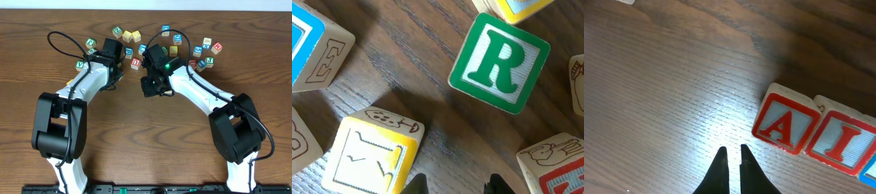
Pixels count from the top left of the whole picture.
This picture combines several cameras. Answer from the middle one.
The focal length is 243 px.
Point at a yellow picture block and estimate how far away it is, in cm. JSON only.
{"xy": [372, 158], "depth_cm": 9.1}
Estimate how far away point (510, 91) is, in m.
0.090
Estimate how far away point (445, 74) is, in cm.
11.8
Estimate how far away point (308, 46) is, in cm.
8.5
